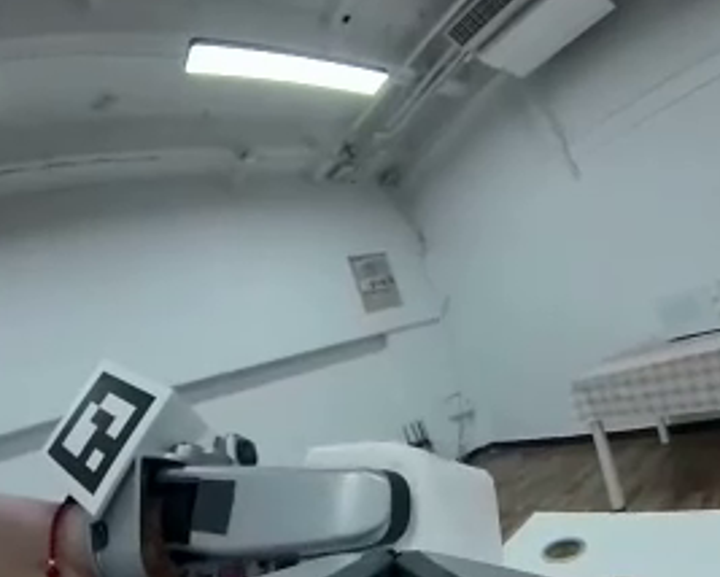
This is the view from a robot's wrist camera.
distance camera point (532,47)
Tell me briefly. It's roughly 8.0 ft from the lens.
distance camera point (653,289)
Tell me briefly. It's roughly 7.7 ft from the lens.
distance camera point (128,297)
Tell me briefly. It's roughly 8.8 ft from the lens.
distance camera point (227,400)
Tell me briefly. It's roughly 9.3 ft from the lens.
